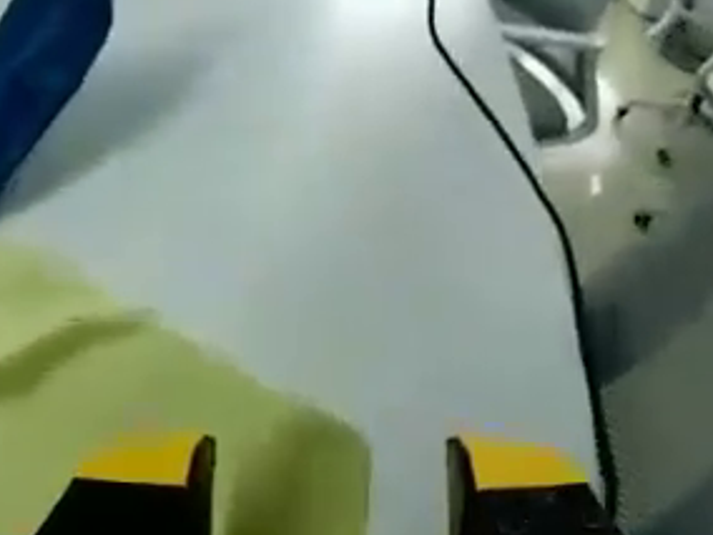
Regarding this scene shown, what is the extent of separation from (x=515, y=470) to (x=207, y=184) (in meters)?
0.217

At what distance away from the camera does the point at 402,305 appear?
22.3cm

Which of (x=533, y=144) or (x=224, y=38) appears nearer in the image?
(x=533, y=144)

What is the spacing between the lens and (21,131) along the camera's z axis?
24.7cm

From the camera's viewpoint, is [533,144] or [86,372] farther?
[533,144]

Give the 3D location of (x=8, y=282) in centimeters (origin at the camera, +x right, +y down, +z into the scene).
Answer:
(-14.7, 1.1, 19.3)

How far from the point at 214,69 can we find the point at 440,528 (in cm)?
33.6

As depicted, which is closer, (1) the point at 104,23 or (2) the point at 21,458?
(2) the point at 21,458

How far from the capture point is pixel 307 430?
0.170 m

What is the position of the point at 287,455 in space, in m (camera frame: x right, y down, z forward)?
(-0.021, 0.060, 0.162)

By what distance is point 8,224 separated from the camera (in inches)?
8.91

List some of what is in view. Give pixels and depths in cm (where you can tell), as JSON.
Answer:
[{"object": "black cable", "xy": [483, 106]}, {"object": "blue sleeve", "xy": [38, 64], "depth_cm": 24.9}]

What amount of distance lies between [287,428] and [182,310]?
0.230 ft

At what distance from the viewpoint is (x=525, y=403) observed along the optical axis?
0.633ft

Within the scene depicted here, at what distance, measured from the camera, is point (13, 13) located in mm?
253

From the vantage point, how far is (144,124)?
0.301 metres

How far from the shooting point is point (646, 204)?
1617 millimetres

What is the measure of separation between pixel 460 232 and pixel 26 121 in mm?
244
